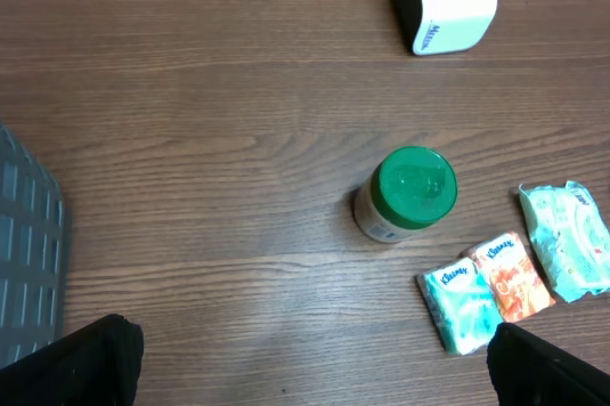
The distance separating the green cap from the fingertips is 0.220 m.
The side offset from the fingertips to the teal packet at <575, 246> works out to 0.255 m to the right.
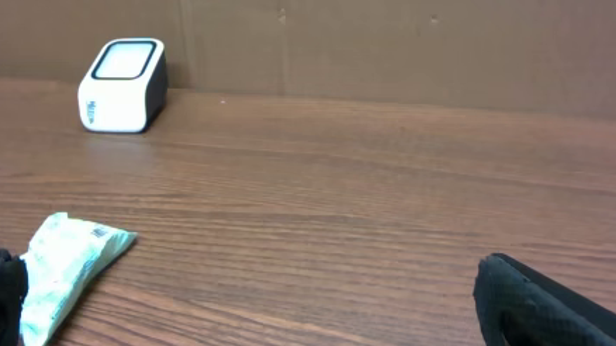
The distance separating the green packet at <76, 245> from the fingertips is 0.296 m.
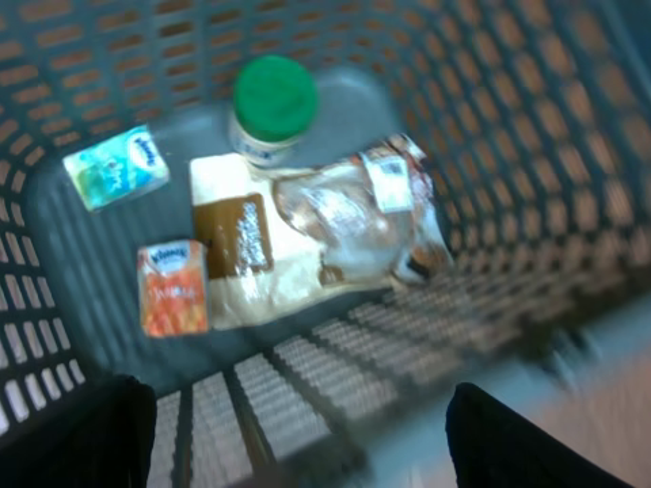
The distance separating the green cap from the fingertips is 0.293 m.
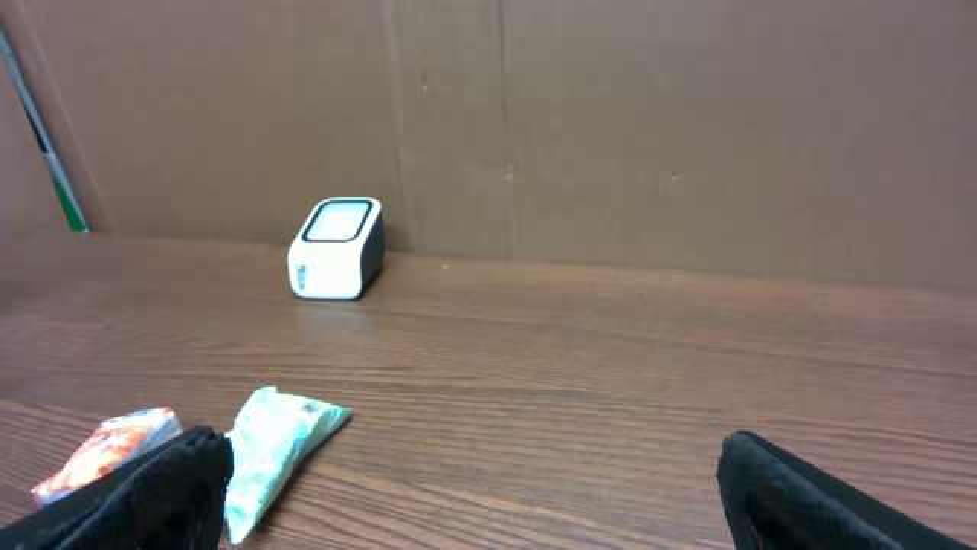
The distance separating the green packet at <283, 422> from the fingertips is 0.297 m.
